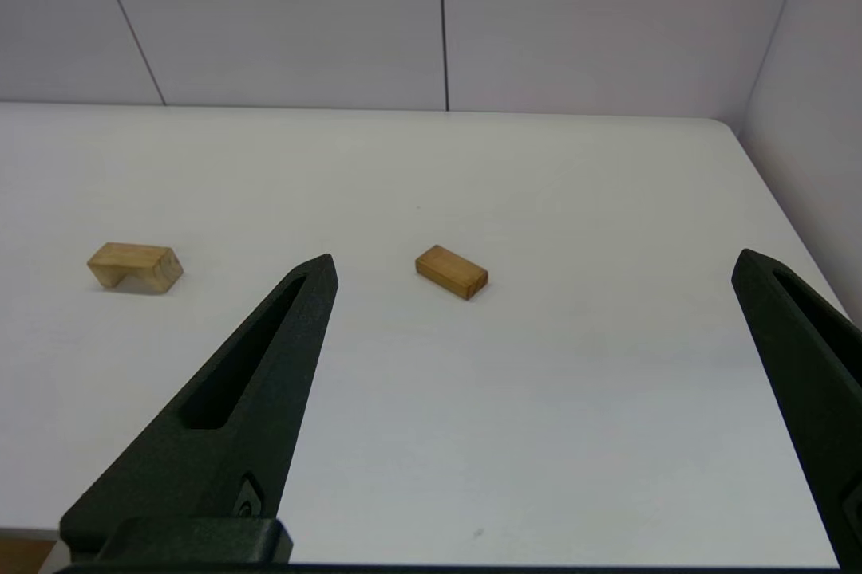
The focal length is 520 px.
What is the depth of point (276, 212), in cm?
52.7
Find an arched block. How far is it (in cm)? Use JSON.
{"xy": [135, 266], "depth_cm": 41.6}
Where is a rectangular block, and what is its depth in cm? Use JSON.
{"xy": [452, 272], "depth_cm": 42.9}
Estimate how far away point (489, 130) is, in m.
0.67
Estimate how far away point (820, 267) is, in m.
0.49
